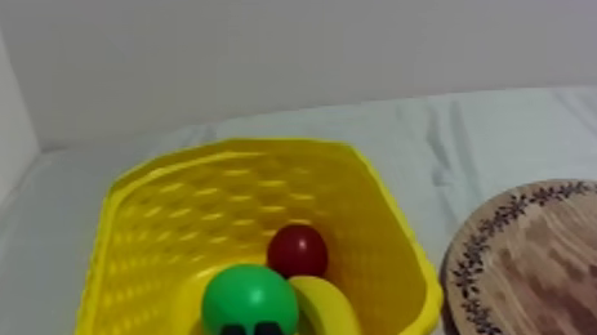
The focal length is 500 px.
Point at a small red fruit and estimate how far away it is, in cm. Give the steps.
Position in the image: (298, 250)
Opposite edges: (267, 251), (328, 251)
Span in pixels = 328 − 267 = 61 px
Actual span ≈ 4.8 cm
Distance = focal length × actual span ÷ span in pixels = 500 × 4.8 ÷ 61 = 39.3 cm
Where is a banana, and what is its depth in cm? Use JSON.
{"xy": [326, 318], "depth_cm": 32.7}
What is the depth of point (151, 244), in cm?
38.3
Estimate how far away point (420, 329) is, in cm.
22.0
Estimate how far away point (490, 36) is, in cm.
59.9
